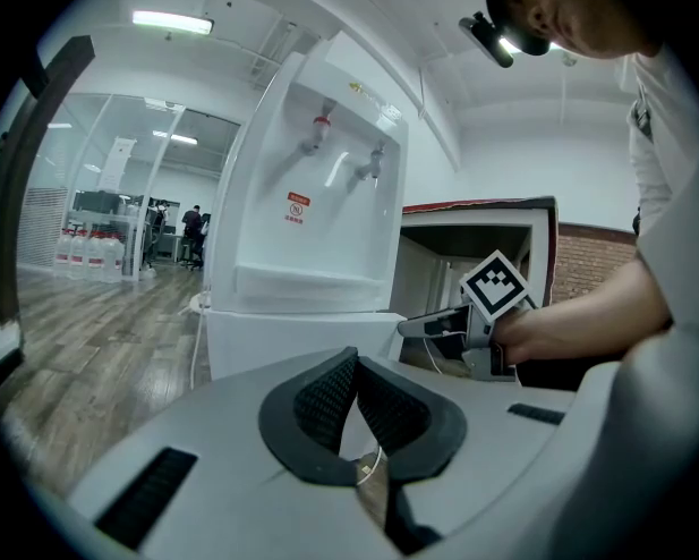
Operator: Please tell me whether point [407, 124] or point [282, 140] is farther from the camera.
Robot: point [407, 124]
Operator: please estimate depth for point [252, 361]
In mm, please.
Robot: around 186mm
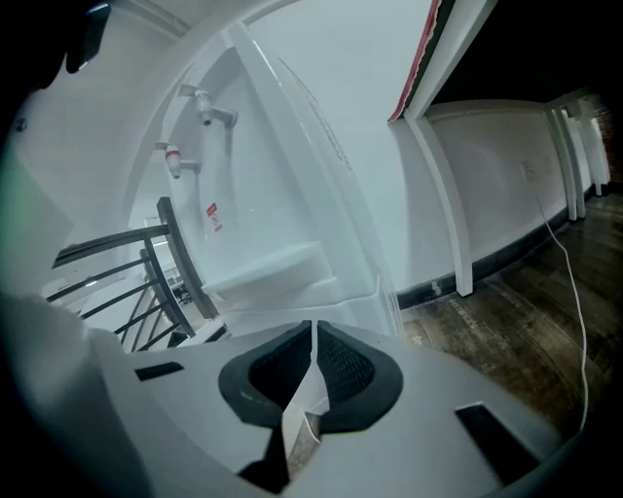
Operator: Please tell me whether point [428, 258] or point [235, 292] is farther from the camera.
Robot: point [428, 258]
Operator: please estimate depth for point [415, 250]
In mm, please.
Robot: around 484mm
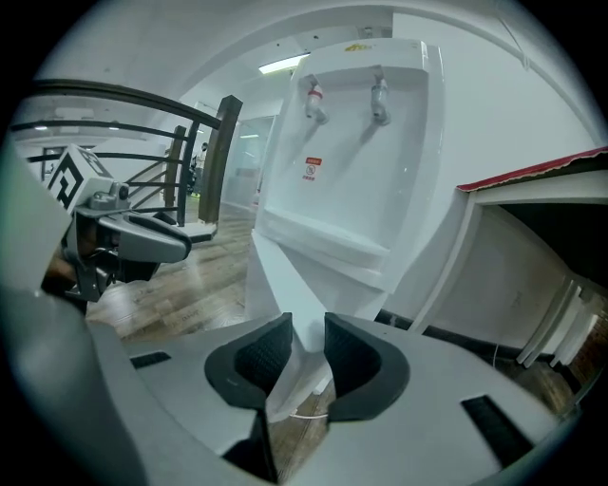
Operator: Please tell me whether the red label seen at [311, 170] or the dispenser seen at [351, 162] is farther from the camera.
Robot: the red label
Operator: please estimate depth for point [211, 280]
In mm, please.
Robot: around 675mm
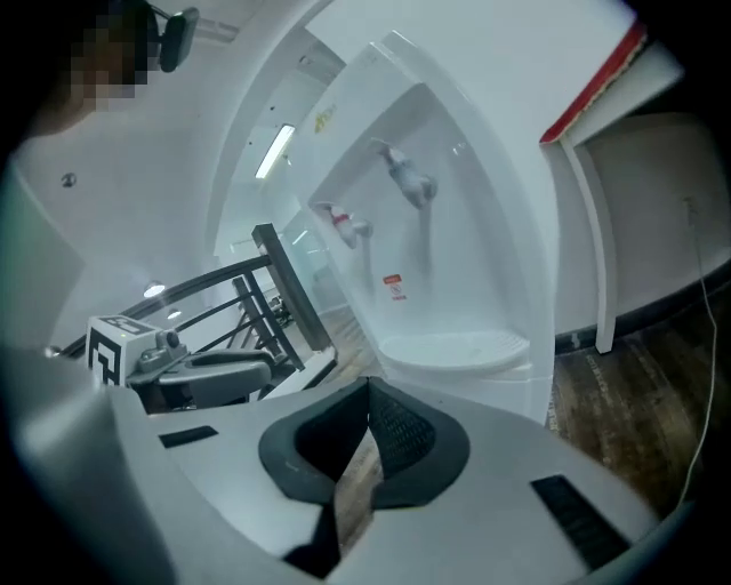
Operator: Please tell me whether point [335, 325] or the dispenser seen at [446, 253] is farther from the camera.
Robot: point [335, 325]
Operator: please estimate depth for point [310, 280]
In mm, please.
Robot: around 4085mm
